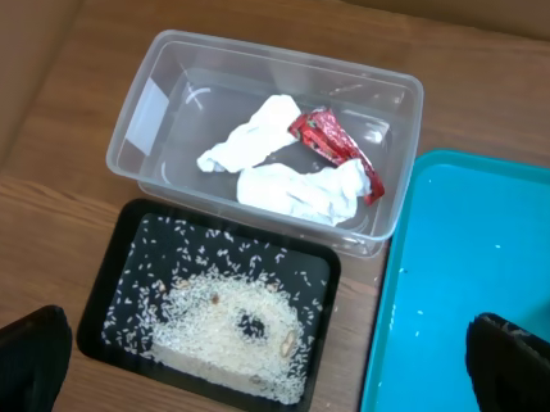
Guess how far the red wrapper located at (x=316, y=128) is from the lens.
=> 20.1 inches
Question for the scene: gripper goes 30 inches ahead in its facing direction — is the white napkin located at (x=316, y=198) still beyond it?
=> no
What left-right shift would put the TCP in line with the red wrapper located at (x=316, y=128)?
=> right by 2.1 inches
is the white napkin located at (x=316, y=198) more right than the gripper fingers
=> yes
